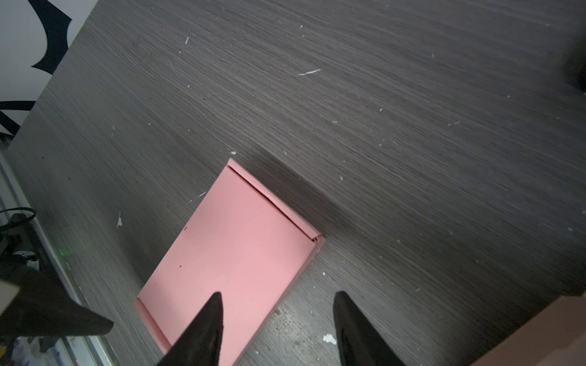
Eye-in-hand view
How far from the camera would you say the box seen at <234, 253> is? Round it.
17 centimetres
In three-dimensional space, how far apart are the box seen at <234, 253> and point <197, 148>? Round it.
14 centimetres
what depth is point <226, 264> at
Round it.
17 centimetres
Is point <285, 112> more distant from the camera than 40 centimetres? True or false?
false
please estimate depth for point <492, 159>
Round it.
16 centimetres
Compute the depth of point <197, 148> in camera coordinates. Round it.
25 centimetres
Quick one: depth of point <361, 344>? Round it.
6 centimetres
